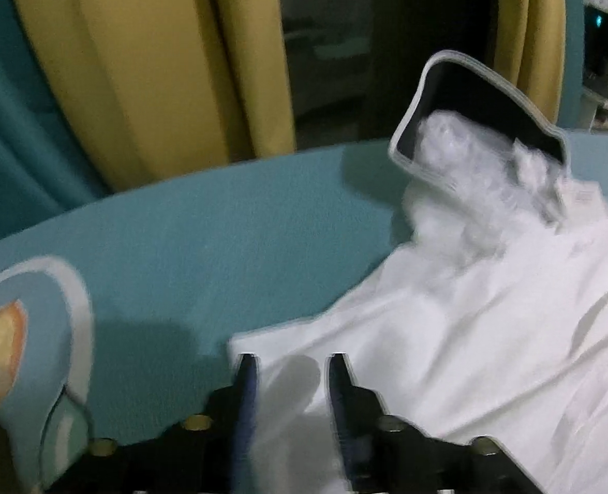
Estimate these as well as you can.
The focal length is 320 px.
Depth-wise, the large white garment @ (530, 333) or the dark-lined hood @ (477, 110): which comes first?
Going with the large white garment.
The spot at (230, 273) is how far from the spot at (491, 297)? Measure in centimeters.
About 16.7 cm.
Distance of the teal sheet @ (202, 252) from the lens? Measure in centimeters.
Around 22.1 cm.
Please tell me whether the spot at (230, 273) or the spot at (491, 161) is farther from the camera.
The spot at (491, 161) sits farther back.
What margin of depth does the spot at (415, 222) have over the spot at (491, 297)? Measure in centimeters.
It's 4.6 cm deeper.
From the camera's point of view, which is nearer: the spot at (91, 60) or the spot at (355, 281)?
The spot at (355, 281), I think.
